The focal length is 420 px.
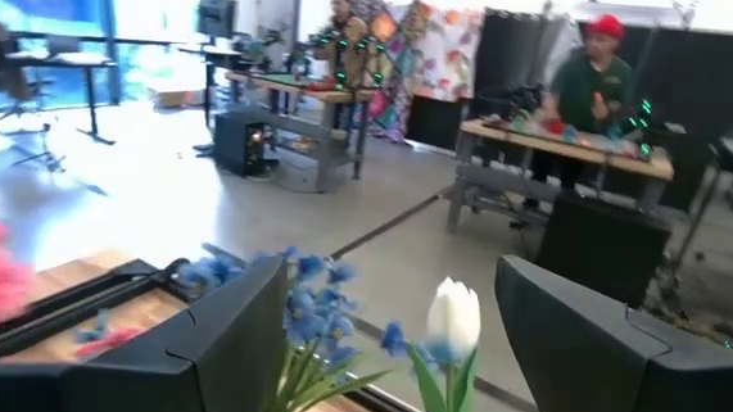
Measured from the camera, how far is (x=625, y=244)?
2.331m

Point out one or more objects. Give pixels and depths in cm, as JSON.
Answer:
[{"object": "white bud", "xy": [452, 320], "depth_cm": 26.5}]

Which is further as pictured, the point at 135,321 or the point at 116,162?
the point at 116,162

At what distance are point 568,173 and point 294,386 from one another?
9.587 feet

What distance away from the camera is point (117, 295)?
0.685 m

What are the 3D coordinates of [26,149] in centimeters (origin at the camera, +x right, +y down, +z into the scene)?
(-297.6, -49.4, 358.5)

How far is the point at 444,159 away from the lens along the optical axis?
5.050m

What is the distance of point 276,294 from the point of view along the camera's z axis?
9.5 centimetres

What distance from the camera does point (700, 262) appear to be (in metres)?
3.111

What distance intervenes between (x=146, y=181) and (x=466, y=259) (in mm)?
2538

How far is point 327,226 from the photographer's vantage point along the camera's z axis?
2.998 meters

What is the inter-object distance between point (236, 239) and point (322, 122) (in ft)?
4.316

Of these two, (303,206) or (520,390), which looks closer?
(520,390)

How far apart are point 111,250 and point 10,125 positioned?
416.0 centimetres

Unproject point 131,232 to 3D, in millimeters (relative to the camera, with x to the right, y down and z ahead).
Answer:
(-1448, 166, 2545)

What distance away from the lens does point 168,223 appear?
106.77 inches

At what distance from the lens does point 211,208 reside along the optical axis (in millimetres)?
3023

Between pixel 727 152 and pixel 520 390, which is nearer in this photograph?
pixel 520 390
